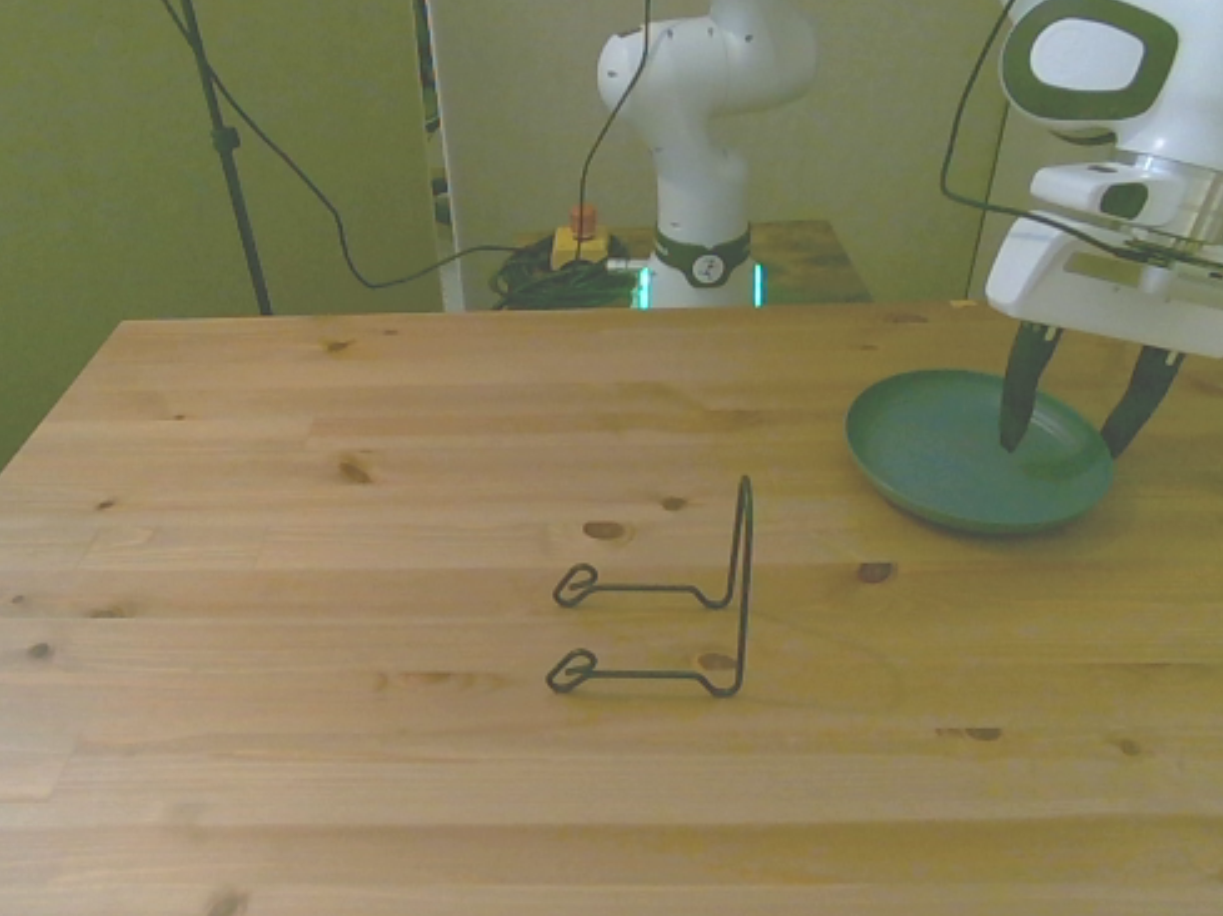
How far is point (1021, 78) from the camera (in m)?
0.677
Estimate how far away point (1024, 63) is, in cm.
67.4
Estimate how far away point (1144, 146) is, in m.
0.649
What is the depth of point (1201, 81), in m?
0.621
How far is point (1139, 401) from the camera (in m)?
0.721
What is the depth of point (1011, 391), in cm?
71.7
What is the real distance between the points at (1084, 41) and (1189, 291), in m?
0.194
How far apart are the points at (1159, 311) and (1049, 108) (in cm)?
16.4
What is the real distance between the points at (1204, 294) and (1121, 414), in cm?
10.2
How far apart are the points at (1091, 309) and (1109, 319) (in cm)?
1.7
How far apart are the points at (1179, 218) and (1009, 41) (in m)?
0.168
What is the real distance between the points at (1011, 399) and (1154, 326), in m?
0.107
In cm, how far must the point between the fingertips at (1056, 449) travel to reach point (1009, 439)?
4.9
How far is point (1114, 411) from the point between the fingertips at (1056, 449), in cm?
5.3
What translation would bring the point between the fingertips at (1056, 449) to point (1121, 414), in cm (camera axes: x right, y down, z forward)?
4.7, -2.7, -0.5
